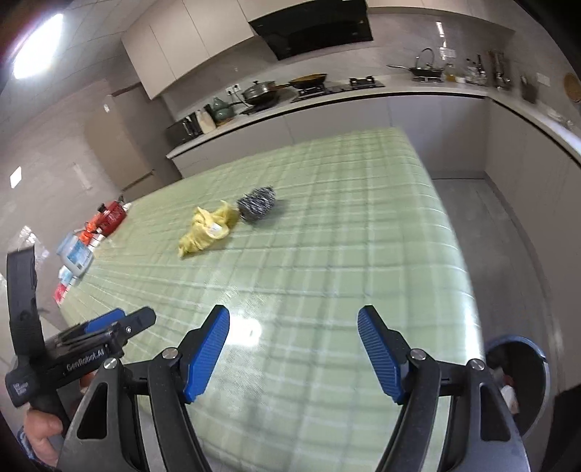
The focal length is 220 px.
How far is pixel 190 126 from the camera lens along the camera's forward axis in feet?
5.50

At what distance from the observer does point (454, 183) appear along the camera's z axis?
4.663 ft

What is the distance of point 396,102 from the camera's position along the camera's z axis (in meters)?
1.14

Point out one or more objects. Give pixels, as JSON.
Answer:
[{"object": "bin", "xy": [523, 378]}]

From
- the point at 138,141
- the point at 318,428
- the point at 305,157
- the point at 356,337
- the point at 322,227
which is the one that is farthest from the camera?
the point at 138,141

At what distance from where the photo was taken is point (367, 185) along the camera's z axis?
338mm

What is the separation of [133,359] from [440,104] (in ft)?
6.17

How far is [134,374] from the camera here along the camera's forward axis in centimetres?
6.4

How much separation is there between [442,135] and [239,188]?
1575mm

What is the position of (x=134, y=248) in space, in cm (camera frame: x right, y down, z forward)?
(-43.1, -0.5, 49.4)

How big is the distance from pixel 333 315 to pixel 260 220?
0.21 meters

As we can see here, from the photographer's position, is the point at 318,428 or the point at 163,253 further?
the point at 163,253

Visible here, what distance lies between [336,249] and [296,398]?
17.6cm

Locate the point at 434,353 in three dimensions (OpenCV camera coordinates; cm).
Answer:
(12.5, 9.1, 15.3)

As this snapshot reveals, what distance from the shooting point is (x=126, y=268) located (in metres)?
0.44

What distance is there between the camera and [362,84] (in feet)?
4.09

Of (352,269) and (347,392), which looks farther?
(352,269)

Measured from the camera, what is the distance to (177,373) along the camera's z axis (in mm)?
67
